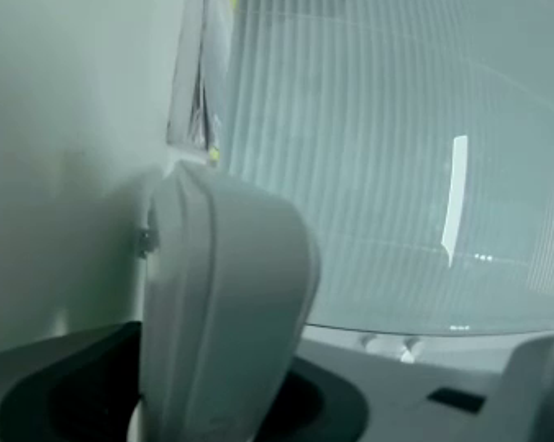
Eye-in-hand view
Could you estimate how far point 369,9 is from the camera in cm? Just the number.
35.9

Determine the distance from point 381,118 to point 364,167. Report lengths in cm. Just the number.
8.3

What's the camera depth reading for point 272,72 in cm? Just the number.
36.0

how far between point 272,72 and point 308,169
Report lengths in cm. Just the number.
16.2

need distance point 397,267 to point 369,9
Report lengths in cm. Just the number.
43.3

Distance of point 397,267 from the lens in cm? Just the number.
42.6

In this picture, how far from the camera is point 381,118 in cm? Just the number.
38.8

